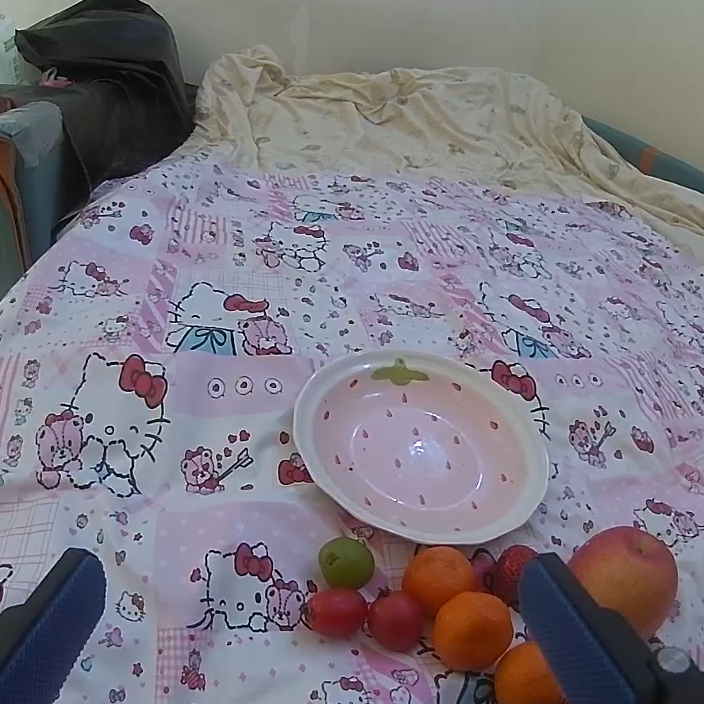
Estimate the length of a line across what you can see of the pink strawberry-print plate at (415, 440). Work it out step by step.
Physical size ≈ 20.0 cm
Edge pixels: (296, 401), (545, 491)
Size in pixels = sqrt((545 - 296)^2 + (491 - 401)^2) = 265 px
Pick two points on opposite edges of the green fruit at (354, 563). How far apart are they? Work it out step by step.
Physical size ≈ 3.2 cm
Edge pixels: (319, 563), (374, 563)
Size in pixels = 374 - 319 = 55 px
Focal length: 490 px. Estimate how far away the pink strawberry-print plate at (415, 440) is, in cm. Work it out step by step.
Distance from the camera = focal length * physical size / size in pixels = 490 * 20.0 / 265 = 37.0 cm
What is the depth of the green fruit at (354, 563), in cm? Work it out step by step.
Distance from the camera = focal length * physical size / size in pixels = 490 * 3.2 / 55 = 28.5 cm
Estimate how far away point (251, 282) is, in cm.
51.5
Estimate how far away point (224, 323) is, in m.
0.425
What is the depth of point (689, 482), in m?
0.346
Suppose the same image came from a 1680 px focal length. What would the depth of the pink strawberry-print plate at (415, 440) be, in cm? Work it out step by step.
Distance from the camera = focal length * physical size / size in pixels = 1680 * 20.0 / 265 = 126.8 cm
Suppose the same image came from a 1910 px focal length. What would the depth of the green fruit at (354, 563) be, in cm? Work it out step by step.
Distance from the camera = focal length * physical size / size in pixels = 1910 * 3.2 / 55 = 111.1 cm
